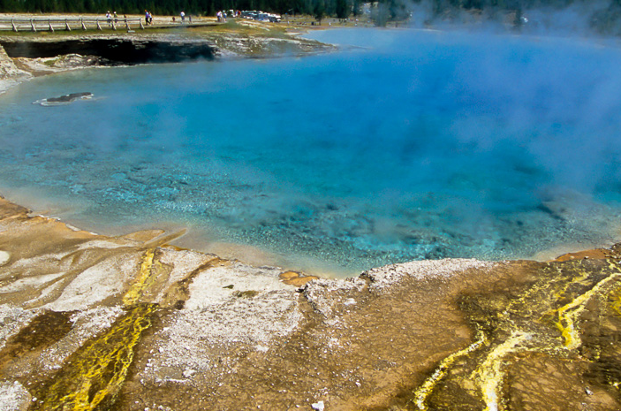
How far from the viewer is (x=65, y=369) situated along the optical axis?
5.64 m

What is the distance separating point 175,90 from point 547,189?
19.1 meters

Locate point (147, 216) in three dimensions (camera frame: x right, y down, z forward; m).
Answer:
(-3.56, 0.22, 10.44)

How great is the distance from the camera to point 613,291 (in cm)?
656

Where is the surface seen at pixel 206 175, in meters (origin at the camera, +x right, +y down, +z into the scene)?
(-2.85, -0.85, 12.98)

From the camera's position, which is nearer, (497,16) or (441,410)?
(441,410)

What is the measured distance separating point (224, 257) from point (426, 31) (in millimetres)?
53738

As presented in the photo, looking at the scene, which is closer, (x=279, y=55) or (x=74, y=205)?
(x=74, y=205)

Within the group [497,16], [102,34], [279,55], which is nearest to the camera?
[102,34]

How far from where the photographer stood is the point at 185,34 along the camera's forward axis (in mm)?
33145

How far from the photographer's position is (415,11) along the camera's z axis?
6574 centimetres

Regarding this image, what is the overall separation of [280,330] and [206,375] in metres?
1.13

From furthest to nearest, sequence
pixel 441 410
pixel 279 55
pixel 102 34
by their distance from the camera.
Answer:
pixel 279 55, pixel 102 34, pixel 441 410

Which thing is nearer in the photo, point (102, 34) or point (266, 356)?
point (266, 356)

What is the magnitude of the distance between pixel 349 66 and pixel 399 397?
2976cm

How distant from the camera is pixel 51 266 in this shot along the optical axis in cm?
811

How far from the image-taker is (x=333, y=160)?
14.6 meters

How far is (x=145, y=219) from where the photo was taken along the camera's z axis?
10.3m

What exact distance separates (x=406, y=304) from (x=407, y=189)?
5935 millimetres

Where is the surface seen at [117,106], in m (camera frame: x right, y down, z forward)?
(-8.33, -4.32, 20.58)

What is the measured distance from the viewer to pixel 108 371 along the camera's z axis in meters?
5.48

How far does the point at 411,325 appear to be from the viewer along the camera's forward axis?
6.08m

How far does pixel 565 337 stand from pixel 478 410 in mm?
1926
